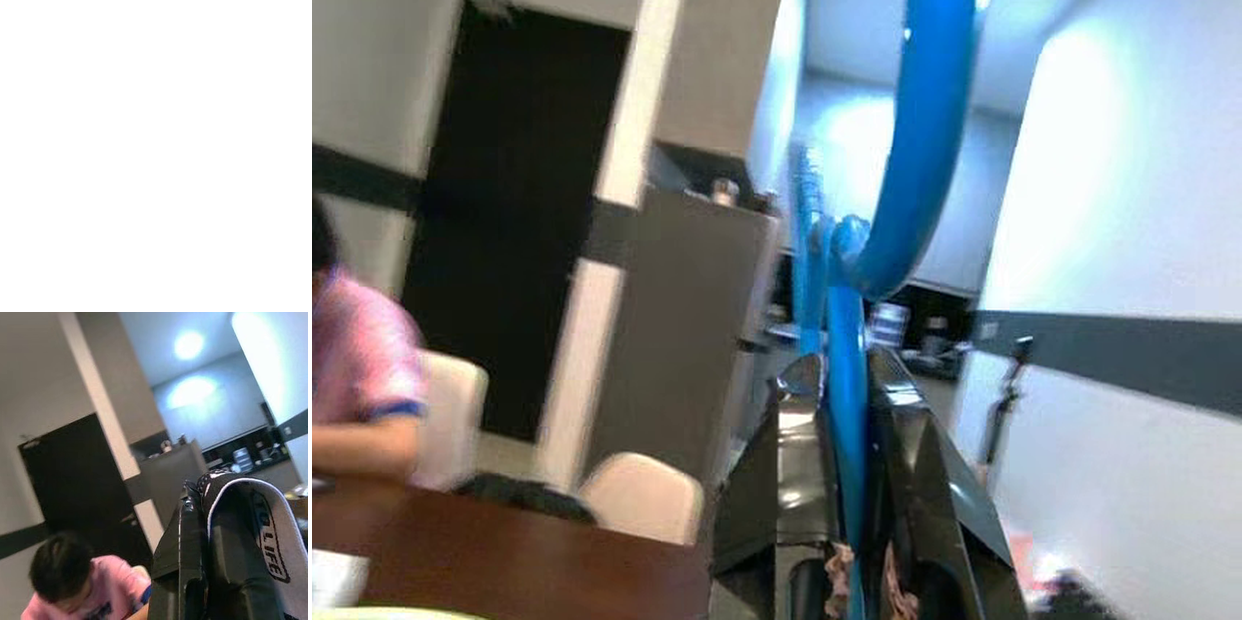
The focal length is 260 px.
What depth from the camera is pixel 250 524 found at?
0.273 ft

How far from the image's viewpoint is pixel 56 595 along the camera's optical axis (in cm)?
78.6

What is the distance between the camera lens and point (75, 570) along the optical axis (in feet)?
2.641

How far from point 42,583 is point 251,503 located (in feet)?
2.812

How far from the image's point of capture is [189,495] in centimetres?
8.5

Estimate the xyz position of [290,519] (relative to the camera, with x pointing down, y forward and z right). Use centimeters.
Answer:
(1.7, 7.8, 4.2)

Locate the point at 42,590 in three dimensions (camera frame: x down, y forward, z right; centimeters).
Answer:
(36.4, 78.7, -32.6)

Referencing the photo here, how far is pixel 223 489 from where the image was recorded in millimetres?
74

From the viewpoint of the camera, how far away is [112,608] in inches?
36.71

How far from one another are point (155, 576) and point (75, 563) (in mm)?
827

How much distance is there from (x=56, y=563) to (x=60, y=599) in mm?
106

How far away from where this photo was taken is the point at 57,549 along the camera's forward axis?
0.829 m

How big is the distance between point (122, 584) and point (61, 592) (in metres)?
0.210

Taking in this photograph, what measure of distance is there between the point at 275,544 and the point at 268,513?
0.044 feet

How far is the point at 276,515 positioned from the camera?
7.9 cm

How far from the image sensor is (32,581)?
800 millimetres

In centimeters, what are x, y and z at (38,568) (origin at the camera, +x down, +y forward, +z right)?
(30.5, 80.3, -34.3)
